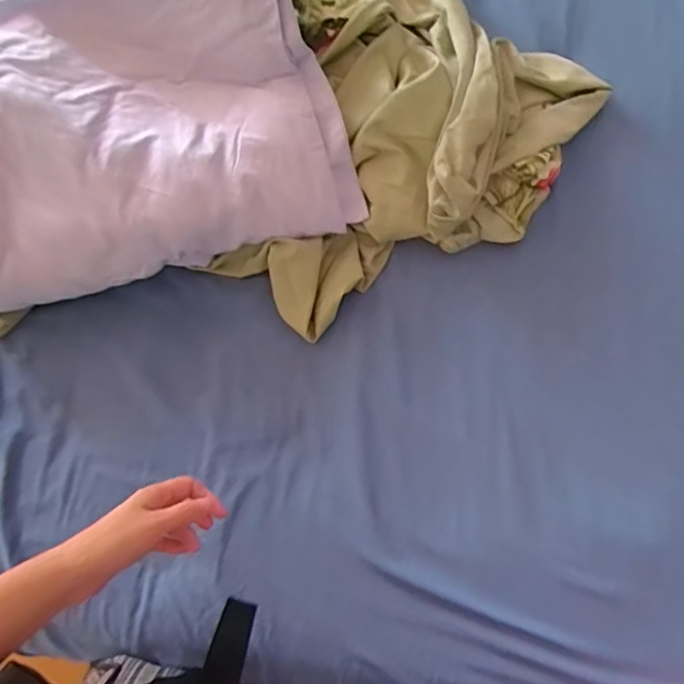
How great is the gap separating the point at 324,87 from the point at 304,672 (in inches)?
27.26

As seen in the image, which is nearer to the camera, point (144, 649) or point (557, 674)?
point (557, 674)

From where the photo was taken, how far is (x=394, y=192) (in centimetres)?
71.3

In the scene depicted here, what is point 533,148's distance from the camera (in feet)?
2.318

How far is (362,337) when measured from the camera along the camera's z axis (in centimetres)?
72.7

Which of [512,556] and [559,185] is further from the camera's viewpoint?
[559,185]

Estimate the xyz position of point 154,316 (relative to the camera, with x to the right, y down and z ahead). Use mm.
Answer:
(-235, -33, 739)

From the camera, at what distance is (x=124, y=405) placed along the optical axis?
0.728 metres

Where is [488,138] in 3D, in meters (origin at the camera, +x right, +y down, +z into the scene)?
(0.181, -0.250, 0.687)

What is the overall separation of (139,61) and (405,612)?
2.425 feet

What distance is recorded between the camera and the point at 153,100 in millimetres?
702

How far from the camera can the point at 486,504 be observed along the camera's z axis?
67.0 centimetres

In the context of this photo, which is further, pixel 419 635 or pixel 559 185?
pixel 559 185

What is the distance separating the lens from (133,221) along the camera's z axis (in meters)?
0.659

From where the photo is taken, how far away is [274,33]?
0.674 meters

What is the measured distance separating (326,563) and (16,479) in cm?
38.9

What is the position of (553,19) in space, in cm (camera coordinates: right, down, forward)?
(30.4, -46.4, 79.1)

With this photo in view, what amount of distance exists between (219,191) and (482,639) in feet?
1.922

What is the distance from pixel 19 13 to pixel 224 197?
13.57 inches

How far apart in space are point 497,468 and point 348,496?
0.180m

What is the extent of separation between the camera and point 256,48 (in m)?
0.688
